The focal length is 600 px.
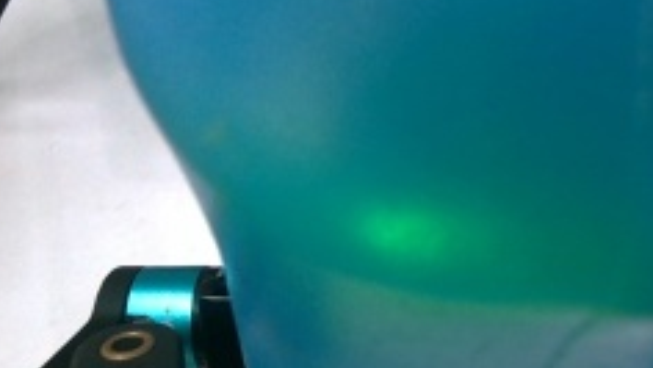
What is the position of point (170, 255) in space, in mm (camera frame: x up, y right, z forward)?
(-44, -94, 370)

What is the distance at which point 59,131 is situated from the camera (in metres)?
0.447

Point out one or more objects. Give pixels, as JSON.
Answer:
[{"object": "bottle", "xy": [527, 92]}]

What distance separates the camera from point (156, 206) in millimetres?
398

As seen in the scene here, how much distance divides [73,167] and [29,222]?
0.050 m

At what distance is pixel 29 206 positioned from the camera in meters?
0.399

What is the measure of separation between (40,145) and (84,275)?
0.414 ft

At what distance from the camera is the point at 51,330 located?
0.337 m

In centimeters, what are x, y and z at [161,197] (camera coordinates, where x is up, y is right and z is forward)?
(-0.9, -10.7, 40.3)

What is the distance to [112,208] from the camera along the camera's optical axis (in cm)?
39.6

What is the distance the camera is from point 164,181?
1.355 feet

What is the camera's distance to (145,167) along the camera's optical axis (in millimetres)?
421

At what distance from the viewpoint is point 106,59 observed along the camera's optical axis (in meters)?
0.507

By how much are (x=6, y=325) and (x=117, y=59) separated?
0.804 ft
